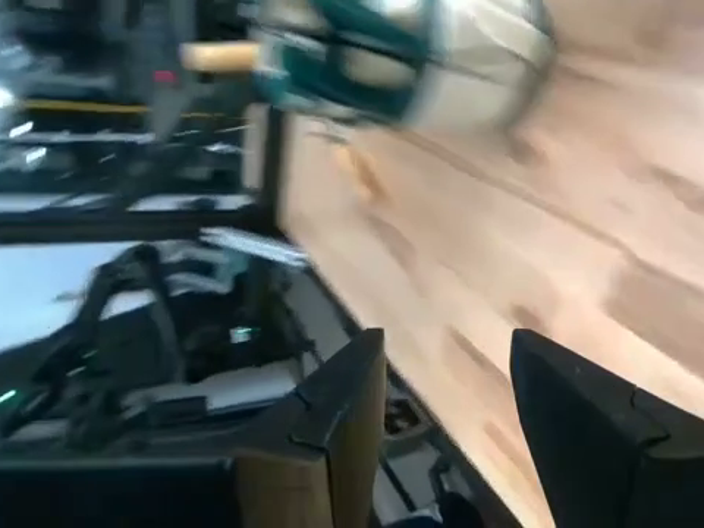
1. How far to the left or right of where the gripper is pointing is the wooden handle at [214, 57]?
5.8 inches left.
2. What's the z-distance of the wooden handle at [214, 57] from the camera?
~12.9 inches.
3. vertical offset, wrist-cam image, gripper line to the wooden handle at [214, 57]
3.0 inches up.
